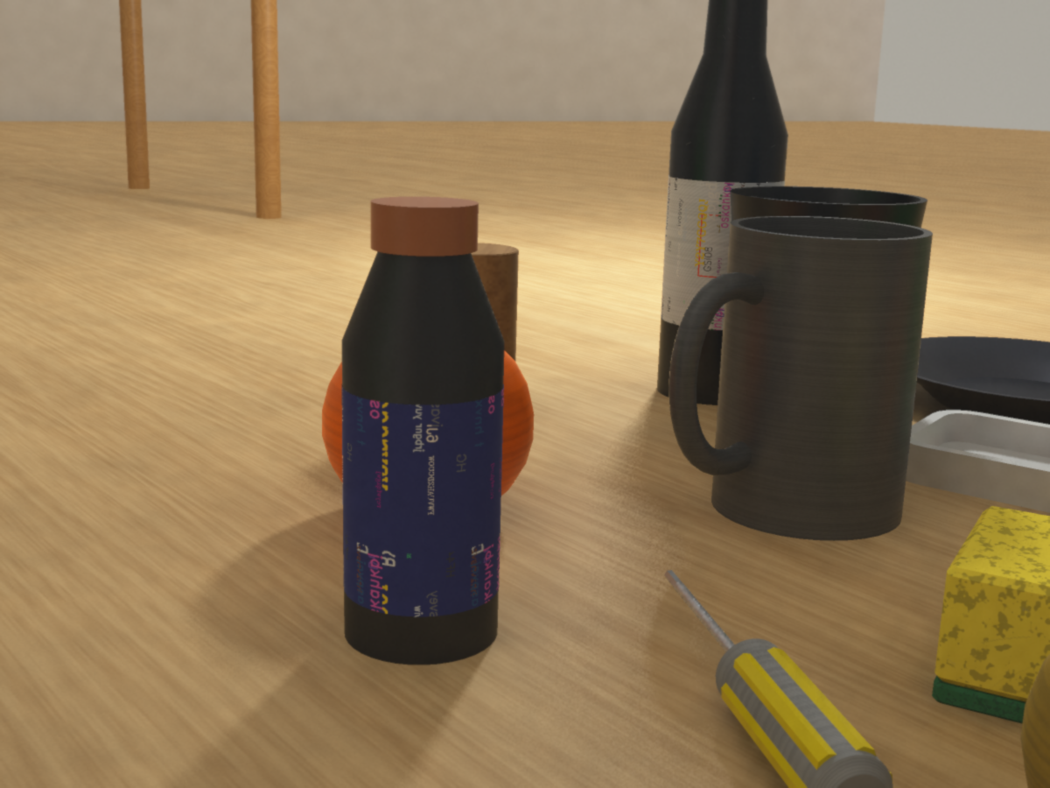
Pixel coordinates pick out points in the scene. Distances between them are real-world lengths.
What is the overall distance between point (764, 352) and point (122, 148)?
2.269 metres

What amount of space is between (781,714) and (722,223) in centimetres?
37.1

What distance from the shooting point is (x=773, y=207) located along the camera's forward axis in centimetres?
55.8

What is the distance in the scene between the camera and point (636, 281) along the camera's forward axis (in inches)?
40.96

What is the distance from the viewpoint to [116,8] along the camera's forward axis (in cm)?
356.5

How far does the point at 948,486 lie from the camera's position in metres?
0.523

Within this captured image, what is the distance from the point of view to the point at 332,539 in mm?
450

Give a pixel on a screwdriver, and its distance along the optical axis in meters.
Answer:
[788, 714], 0.295 meters

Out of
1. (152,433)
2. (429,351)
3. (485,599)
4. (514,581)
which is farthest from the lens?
(152,433)

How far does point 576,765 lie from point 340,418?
0.583 feet

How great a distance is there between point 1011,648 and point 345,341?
19.7cm

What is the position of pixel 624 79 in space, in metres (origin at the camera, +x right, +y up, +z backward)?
(0.383, 1.212, -4.805)

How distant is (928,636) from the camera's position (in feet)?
1.263

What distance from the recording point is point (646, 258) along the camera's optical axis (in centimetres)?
117.3

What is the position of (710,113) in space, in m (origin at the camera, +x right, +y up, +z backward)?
(0.093, 0.140, -0.621)

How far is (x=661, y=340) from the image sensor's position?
66.7 cm

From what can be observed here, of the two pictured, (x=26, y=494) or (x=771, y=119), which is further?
(x=771, y=119)
